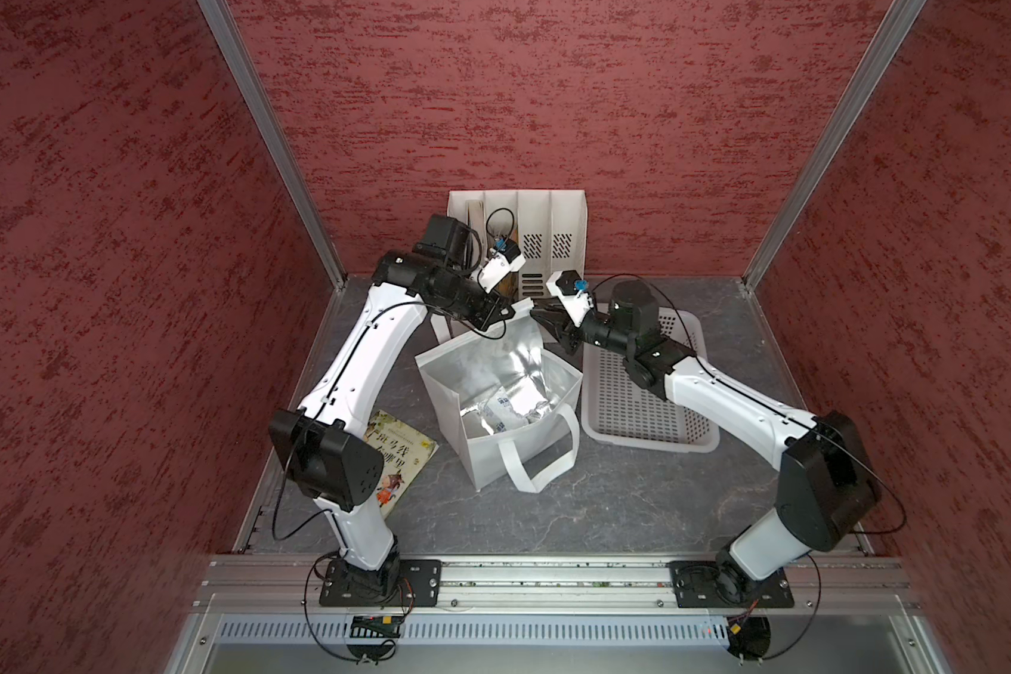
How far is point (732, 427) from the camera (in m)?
0.536
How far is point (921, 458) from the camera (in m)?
0.738
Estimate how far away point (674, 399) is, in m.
0.608
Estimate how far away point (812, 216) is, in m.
1.023
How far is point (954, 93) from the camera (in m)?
0.685
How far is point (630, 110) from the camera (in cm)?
89.7
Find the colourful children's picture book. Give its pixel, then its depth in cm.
(405, 452), 90.3 cm
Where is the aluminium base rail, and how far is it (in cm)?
(507, 618), 74.8 cm
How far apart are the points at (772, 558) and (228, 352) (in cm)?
95.5
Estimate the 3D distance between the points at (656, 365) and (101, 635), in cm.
83.2
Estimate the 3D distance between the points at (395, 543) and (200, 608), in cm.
38.6
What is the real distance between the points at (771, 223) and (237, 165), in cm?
123.7
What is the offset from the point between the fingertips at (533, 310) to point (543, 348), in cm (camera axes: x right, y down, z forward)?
1.7, 6.7, -1.7
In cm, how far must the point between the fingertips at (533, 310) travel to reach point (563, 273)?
12.9
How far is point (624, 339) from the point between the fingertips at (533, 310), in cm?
18.4
